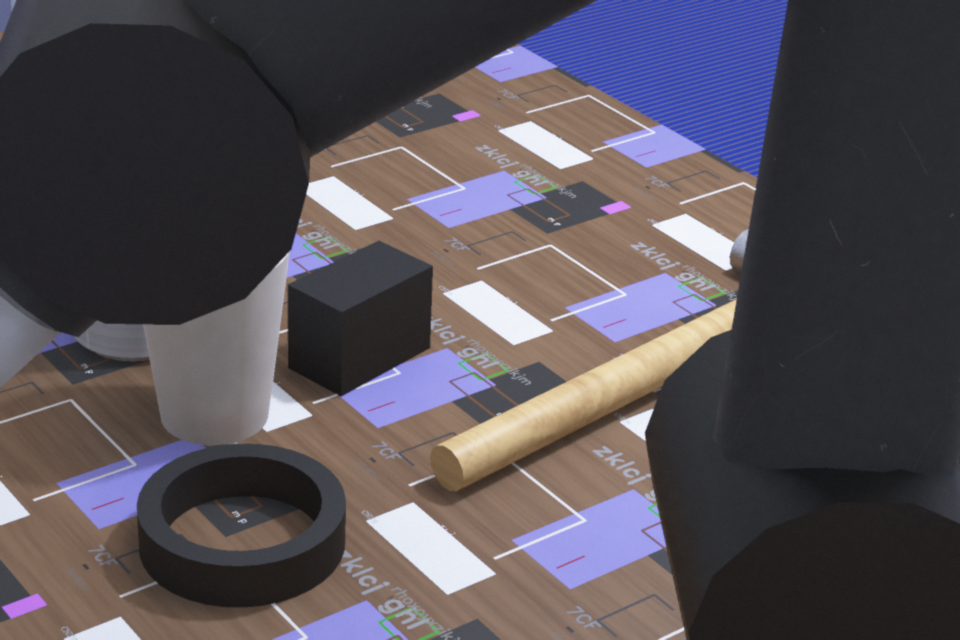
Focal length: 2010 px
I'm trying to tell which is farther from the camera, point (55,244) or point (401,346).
point (401,346)
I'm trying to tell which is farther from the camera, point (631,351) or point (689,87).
point (689,87)
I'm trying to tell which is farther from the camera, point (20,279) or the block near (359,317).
block near (359,317)
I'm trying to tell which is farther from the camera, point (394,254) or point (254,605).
point (394,254)
